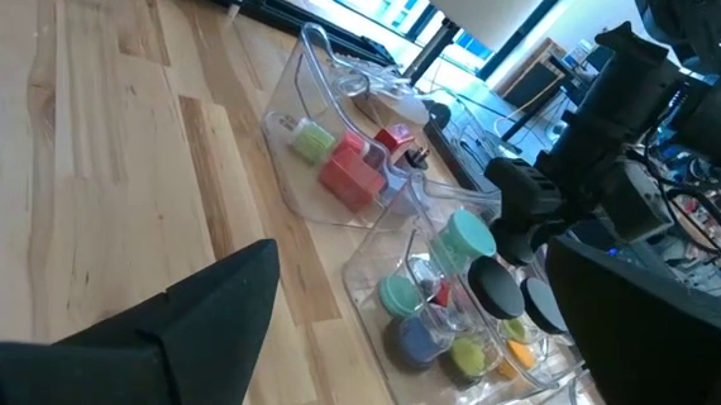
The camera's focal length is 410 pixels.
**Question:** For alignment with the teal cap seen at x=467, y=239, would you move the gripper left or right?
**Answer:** Right.

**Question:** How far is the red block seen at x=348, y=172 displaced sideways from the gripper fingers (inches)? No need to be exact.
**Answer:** Left: 2 in.

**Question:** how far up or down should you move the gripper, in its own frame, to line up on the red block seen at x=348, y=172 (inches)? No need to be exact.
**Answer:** Down: 3 in.

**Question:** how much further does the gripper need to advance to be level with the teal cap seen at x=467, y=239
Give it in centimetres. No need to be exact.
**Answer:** Roughly 17 cm.

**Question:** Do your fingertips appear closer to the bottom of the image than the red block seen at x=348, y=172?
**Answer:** Yes.

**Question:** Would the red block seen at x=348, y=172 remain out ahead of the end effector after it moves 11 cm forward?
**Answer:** Yes.

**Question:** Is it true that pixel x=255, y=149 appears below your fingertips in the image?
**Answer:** No.

